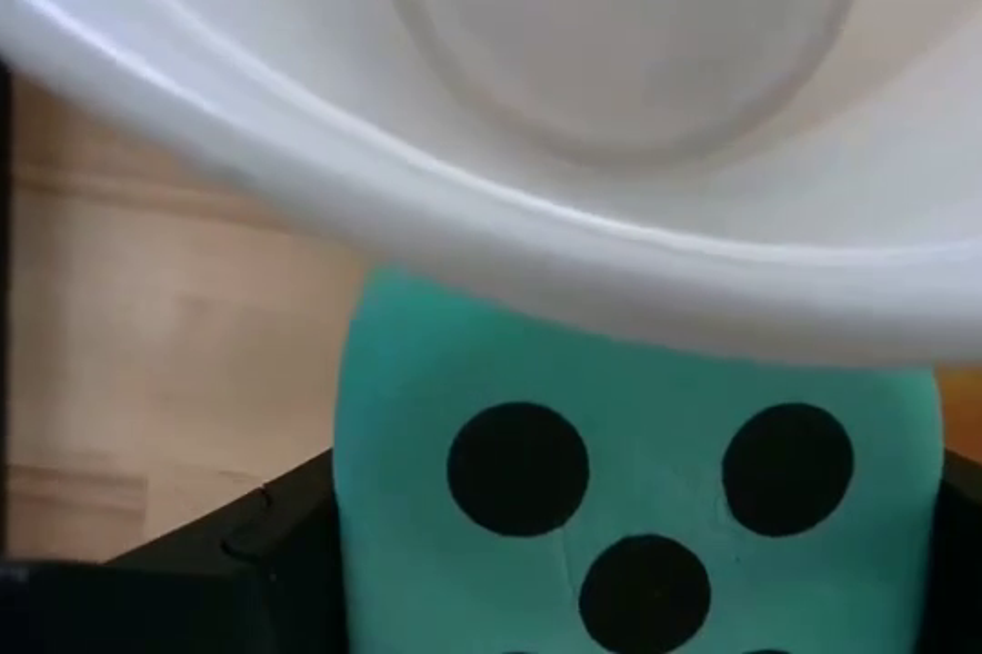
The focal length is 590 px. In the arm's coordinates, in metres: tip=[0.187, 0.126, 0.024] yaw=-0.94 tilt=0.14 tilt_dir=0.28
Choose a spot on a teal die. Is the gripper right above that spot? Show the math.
Teal die: at (639, 500)
Going straight down, the gripper lands at: (612, 434)
Offset right in the picture ≈ -0.003 m
Offset up in the picture ≈ 0.008 m, ignoring height (the point only appears below the landing spot because of the viewpoint)
Picture right, in the arm's axes = (cos(yaw), sin(yaw)) = (cos(-0.94), sin(-0.94)) = (0.590, -0.808)
Picture up, in the arm's axes = (-sin(yaw), cos(yaw)) = (0.808, 0.590)
Move = offset right × picture right + offset up × picture up = -0.003 × (0.590, -0.808) + 0.008 × (0.808, 0.590) = (0.005, 0.007) m
New position = tip + move = (0.187, 0.126) + (0.005, 0.007) = (0.192, 0.133) m
Length of the move = √(0.005² + 0.007²) = 0.009 m
Lined up (within 0.02 m)? 0.009 < 0.02, so yes
